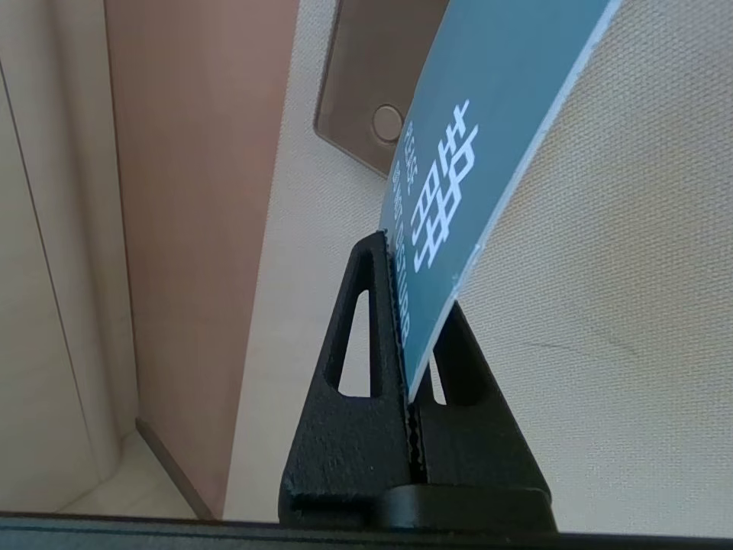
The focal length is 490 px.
The depth of the spot at pixel (x=217, y=47) is 0.36 m.
From the lens, the spot at pixel (x=627, y=162) is about 0.15 m away.
The depth of the spot at pixel (x=730, y=486) is 0.17 m.
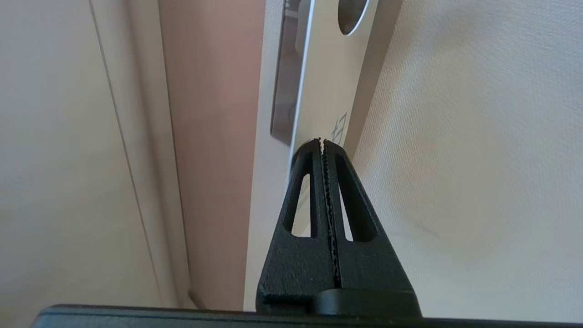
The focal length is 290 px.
The depth of the spot at pixel (x=144, y=84) is 0.49 m.
From the lens, the spot at pixel (x=54, y=166) is about 0.44 m away.
The depth of the spot at pixel (x=105, y=107) is 0.46 m.
